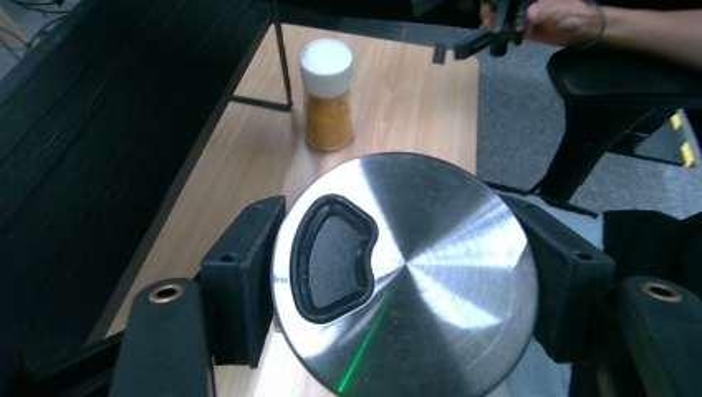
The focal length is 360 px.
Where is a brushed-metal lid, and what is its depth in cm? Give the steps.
Position in the image: (403, 277)
Edge pixels: (272, 273), (535, 273)
Apparent size = 535 - 272 = 263 px
Physical size ≈ 5.4 cm
Depth = focal length · physical size / apparent size = 360 · 5.4 / 263 = 7.4 cm
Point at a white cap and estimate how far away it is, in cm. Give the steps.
Position in the image: (325, 53)
Edge pixels: (326, 38), (326, 96)
Apparent size = 96 - 38 = 58 px
Physical size ≈ 6.8 cm
Depth = focal length · physical size / apparent size = 360 · 6.8 / 58 = 42.2 cm
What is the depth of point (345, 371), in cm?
6.8
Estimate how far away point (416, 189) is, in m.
0.081
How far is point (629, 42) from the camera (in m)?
0.437
